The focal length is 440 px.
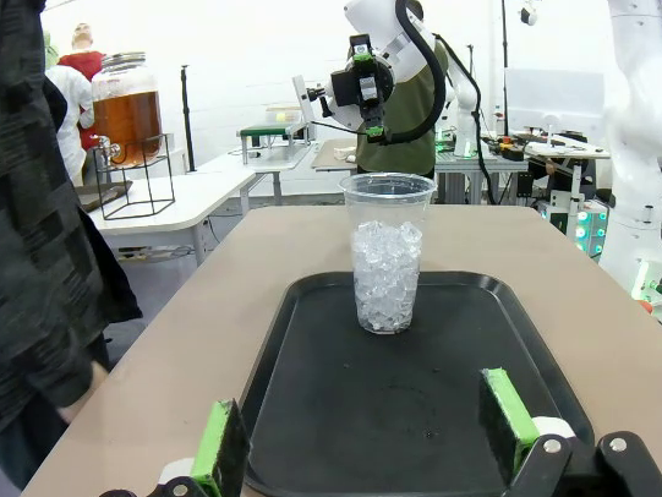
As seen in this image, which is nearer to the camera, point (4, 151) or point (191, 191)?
point (4, 151)

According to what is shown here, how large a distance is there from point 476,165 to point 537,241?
5.352ft

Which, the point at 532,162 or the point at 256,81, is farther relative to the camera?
the point at 256,81

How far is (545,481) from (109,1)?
464.2 cm

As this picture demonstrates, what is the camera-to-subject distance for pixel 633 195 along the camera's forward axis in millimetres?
659

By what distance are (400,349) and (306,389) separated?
102 millimetres

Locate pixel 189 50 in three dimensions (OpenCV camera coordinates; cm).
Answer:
(-124.5, -172.4, 348.0)

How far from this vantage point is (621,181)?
0.68 metres

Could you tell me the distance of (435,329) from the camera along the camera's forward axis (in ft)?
1.45

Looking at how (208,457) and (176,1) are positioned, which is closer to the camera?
(208,457)

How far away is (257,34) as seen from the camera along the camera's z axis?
336.9 cm

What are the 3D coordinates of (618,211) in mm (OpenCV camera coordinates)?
(526, -71, 693)

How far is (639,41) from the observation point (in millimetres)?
551

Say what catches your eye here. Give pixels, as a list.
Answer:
- black wire stand (137, 191)

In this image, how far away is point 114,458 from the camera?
285 mm

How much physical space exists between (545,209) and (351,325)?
2.37 meters

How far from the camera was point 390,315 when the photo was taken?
16.82 inches

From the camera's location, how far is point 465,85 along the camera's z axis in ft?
7.01
